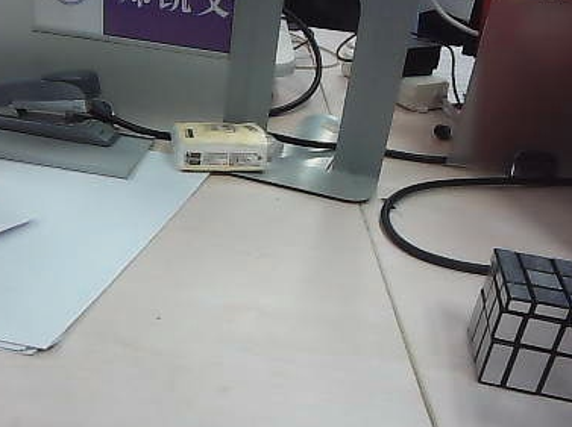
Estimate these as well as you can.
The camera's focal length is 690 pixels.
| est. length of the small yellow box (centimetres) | 8.0 |
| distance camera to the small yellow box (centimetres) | 58.2 |
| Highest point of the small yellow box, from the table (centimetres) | 3.0 |
